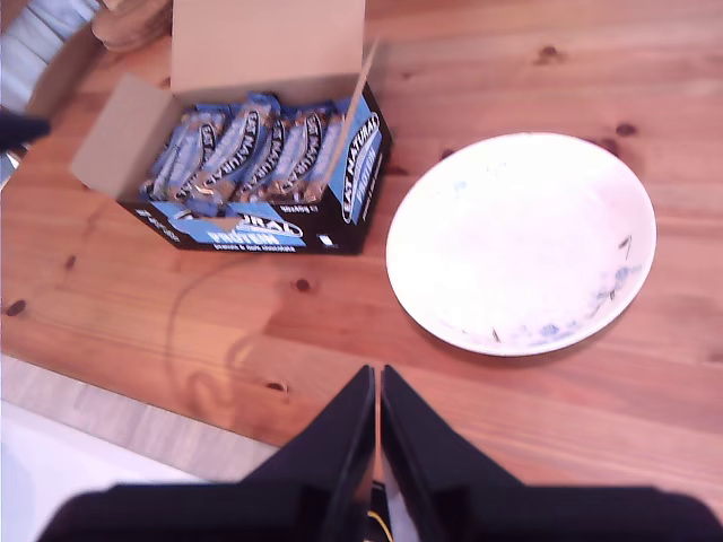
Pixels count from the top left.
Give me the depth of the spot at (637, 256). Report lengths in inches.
In camera coordinates, the spot at (637, 256) has a depth of 13.8 in.
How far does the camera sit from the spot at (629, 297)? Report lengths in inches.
The camera is separated from the spot at (629, 297) by 13.0 in.
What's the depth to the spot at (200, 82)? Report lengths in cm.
From the viewpoint of this photo, the spot at (200, 82) is 53.2 cm away.
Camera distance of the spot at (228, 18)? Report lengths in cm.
The spot at (228, 18) lies at roughly 51.8 cm from the camera.
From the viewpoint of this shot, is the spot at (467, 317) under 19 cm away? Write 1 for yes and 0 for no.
0
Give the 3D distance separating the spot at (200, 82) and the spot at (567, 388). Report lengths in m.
Straight-line distance, the spot at (200, 82) to the spot at (567, 388): 0.453 m.
